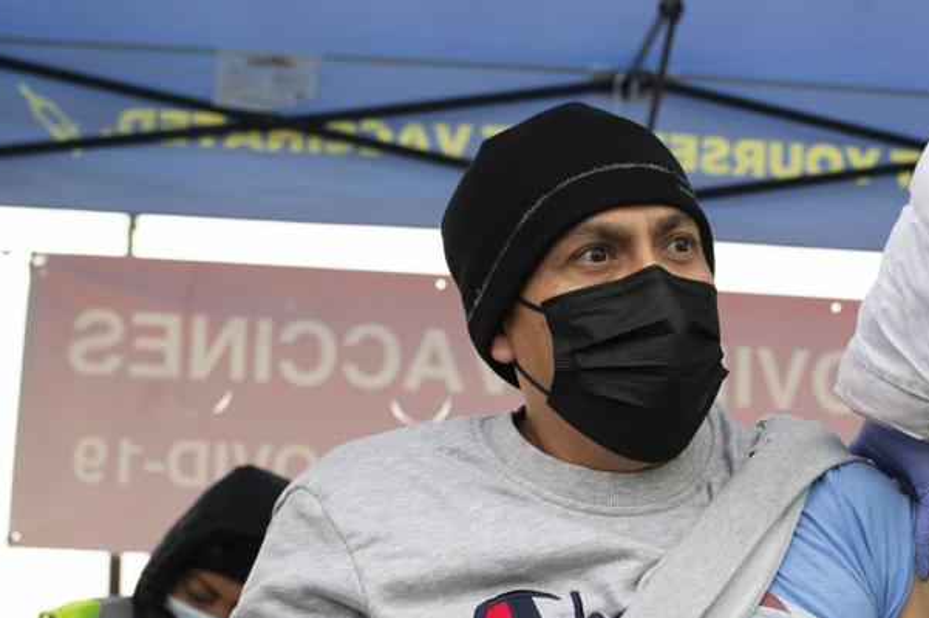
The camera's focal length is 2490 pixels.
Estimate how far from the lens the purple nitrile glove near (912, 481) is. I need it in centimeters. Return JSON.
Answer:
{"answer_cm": 202.2}
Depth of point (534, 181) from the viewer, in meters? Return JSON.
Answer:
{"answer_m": 1.990}
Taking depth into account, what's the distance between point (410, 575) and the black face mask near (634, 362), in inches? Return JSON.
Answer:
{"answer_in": 10.2}
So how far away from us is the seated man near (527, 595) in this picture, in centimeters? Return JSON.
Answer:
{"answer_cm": 188.6}
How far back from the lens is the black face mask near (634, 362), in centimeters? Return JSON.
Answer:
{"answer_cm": 196.8}
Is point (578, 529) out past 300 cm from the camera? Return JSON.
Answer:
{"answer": false}
